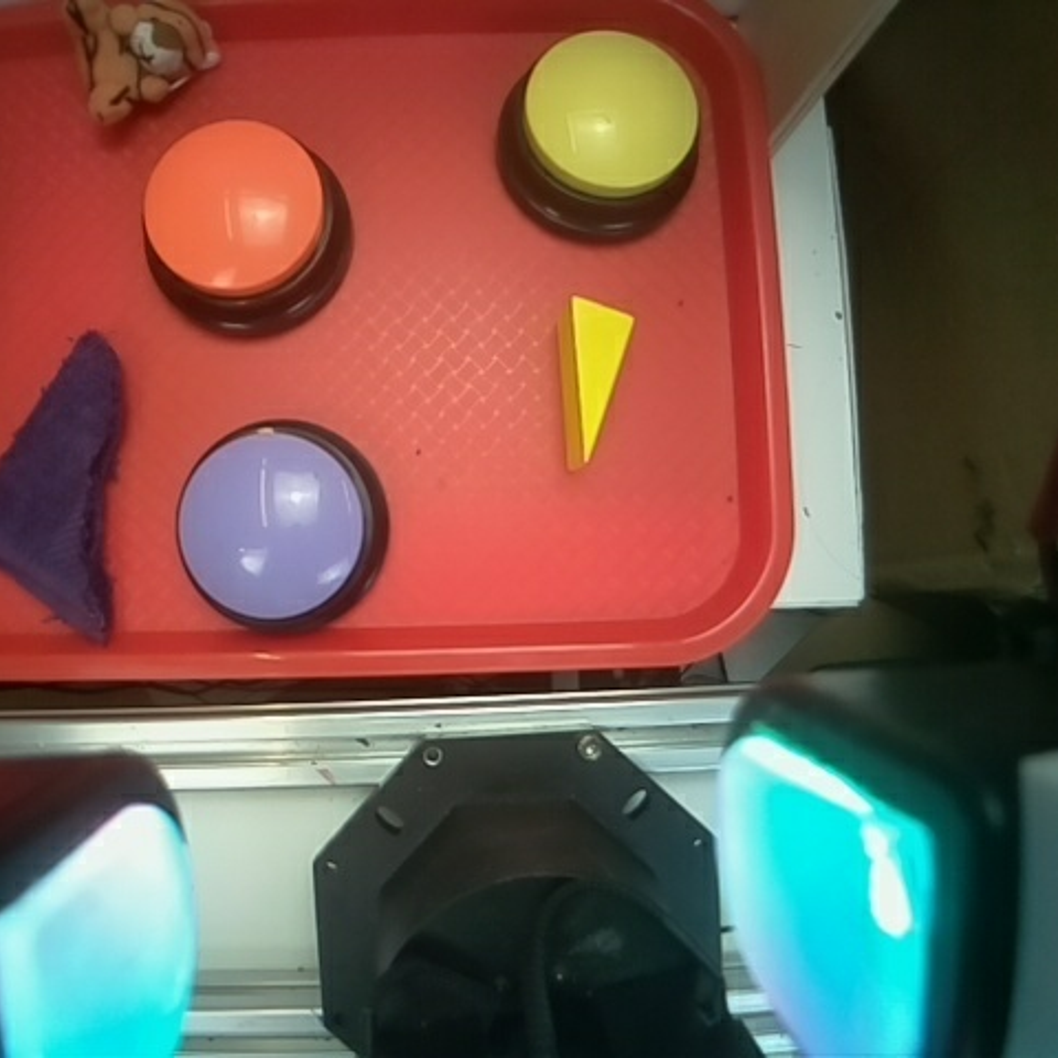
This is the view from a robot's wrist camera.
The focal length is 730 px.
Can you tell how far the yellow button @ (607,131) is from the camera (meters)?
0.286 meters
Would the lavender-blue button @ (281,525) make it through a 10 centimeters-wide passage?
yep
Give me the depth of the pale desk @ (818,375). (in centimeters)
31.7 centimeters
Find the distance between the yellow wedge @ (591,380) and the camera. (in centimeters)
28.0 centimeters
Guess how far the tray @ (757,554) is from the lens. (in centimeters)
30.2 centimeters
